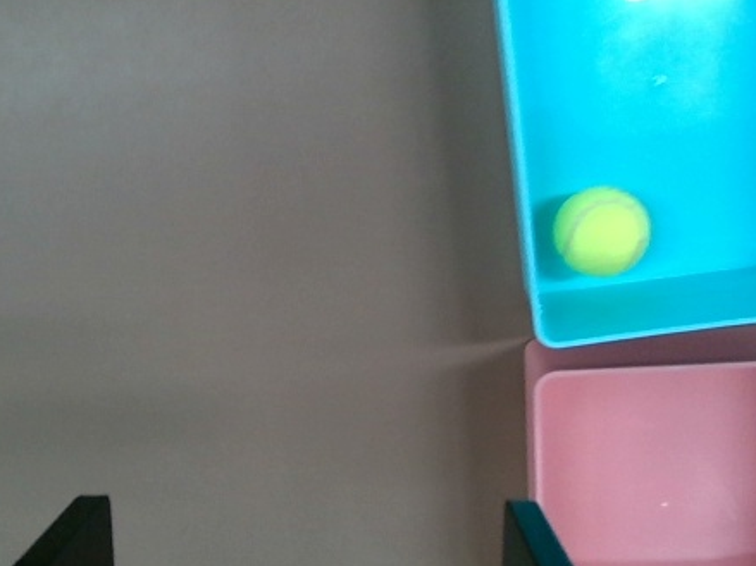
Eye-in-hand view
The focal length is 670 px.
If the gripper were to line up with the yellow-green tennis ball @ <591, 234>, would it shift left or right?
right

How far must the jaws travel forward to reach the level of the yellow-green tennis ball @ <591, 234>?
12.6 in

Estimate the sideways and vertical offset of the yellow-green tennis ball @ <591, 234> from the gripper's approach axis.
right by 7.2 in / up by 2.0 in

